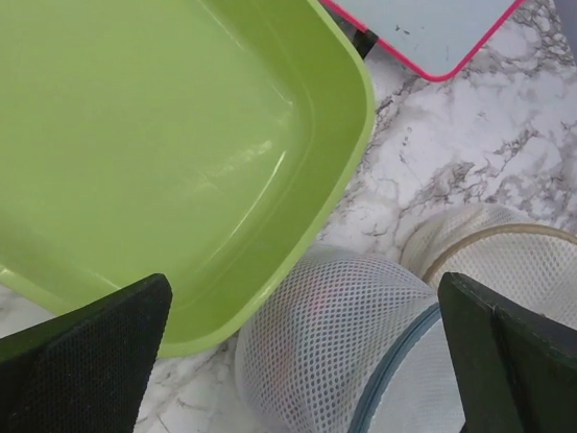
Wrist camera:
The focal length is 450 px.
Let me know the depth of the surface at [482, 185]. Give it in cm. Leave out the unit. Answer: 51.6
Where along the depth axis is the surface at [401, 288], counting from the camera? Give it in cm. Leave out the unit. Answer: 29.8
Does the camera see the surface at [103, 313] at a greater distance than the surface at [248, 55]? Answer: no
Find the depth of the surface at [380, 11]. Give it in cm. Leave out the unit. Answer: 41.4
